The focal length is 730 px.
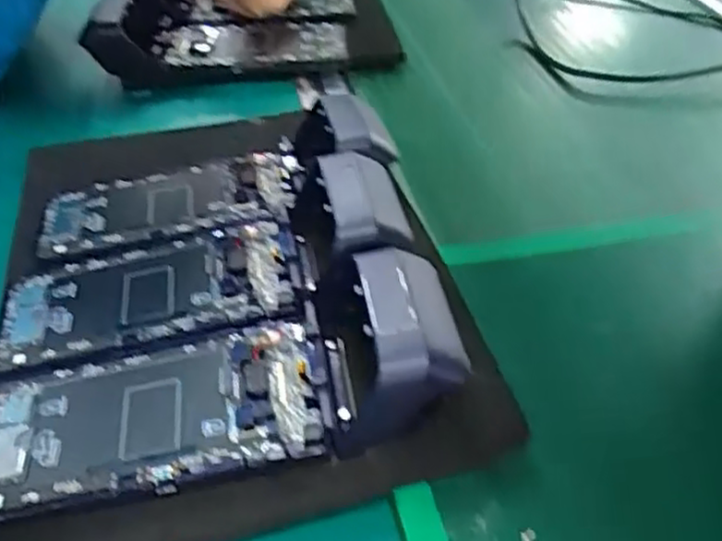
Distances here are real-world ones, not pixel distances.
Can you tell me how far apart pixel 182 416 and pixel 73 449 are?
0.163 ft

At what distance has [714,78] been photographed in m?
0.629

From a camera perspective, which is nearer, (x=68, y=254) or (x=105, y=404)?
(x=105, y=404)

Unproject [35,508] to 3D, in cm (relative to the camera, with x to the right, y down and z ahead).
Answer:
(-13.8, 10.1, 30.9)

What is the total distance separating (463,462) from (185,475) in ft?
0.394

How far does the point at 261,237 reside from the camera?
16.27 inches

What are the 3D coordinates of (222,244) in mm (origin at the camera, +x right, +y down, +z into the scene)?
(-79, -15, 417)

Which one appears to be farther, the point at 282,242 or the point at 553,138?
the point at 553,138

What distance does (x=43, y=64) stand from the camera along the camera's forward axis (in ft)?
2.051

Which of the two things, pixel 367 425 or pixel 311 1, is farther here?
pixel 311 1

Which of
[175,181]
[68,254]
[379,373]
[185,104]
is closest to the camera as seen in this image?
[379,373]

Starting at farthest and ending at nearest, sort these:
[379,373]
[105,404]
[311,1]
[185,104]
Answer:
[311,1] → [185,104] → [105,404] → [379,373]

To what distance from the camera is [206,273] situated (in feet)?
1.304

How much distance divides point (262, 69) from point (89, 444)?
38.4cm

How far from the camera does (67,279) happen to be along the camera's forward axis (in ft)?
1.354

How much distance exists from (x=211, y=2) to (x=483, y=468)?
1.697 ft

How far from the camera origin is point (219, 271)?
1.296 ft

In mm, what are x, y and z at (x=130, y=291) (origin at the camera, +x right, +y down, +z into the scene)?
(-126, 11, 399)

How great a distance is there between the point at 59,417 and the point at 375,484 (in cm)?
15.0

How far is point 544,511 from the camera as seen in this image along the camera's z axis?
1.024 ft

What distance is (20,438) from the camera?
1.090 feet

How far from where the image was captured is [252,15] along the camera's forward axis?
0.654 metres

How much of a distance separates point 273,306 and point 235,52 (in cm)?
32.5
